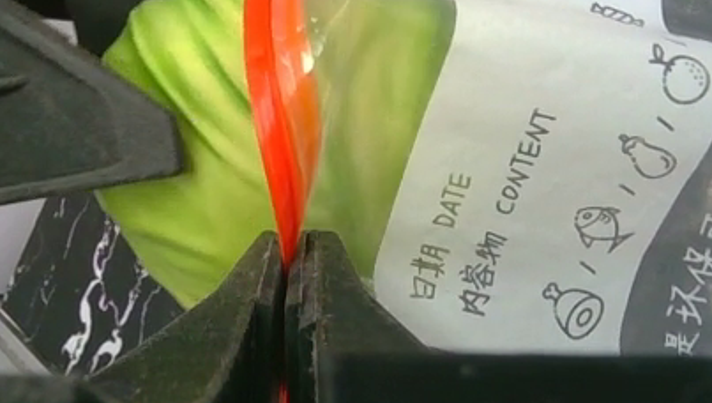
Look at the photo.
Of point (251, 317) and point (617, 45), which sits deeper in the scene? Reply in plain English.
Point (617, 45), it's more distant.
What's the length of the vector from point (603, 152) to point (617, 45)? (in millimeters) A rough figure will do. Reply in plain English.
My estimate is 22 mm.
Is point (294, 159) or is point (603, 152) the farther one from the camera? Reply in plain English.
I'd go with point (603, 152).
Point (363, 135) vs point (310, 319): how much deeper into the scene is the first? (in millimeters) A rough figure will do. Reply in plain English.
Around 49 mm, I think.
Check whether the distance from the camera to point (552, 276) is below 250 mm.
yep
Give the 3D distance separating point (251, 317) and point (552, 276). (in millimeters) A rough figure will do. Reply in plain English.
81 mm
